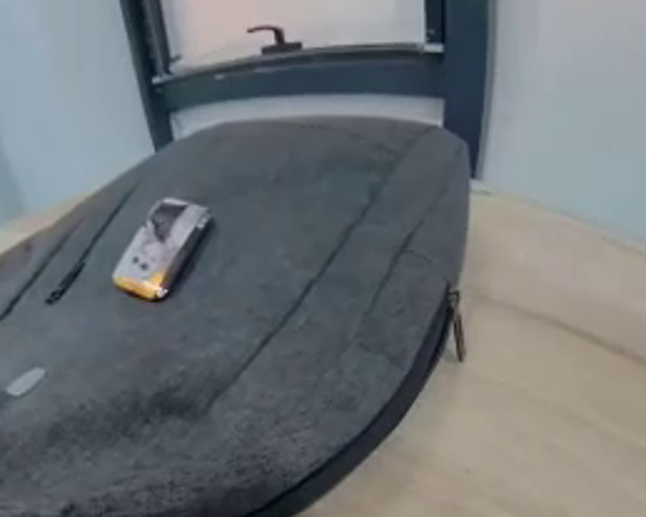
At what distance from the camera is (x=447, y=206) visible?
23.7 centimetres

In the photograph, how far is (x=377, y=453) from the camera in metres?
0.153

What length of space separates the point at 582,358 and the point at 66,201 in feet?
2.703

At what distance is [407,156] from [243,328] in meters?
0.172

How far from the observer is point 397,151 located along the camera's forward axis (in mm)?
280

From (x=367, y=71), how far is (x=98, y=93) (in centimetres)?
74.1

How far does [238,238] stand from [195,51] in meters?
1.096

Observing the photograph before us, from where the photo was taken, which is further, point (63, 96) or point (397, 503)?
point (63, 96)

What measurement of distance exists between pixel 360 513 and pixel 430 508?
29 millimetres

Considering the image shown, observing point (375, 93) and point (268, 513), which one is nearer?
point (268, 513)

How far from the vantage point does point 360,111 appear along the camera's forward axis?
2.965ft

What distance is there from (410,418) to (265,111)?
3.240 feet

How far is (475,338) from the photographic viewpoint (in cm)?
23.3

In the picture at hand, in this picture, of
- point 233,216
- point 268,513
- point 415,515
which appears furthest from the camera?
point 233,216

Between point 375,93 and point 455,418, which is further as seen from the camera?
point 375,93

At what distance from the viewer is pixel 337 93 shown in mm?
907

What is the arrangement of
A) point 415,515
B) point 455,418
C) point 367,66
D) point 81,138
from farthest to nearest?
1. point 81,138
2. point 367,66
3. point 455,418
4. point 415,515

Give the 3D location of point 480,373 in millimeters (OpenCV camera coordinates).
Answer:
(90, 59, 204)

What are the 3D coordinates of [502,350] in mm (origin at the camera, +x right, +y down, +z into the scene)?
(110, 49, 222)

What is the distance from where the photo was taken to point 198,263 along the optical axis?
22.5cm

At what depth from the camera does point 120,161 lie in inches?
43.75

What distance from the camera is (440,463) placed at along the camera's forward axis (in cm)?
14.9

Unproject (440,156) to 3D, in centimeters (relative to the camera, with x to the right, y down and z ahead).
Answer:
(8.1, -7.2, 27.9)
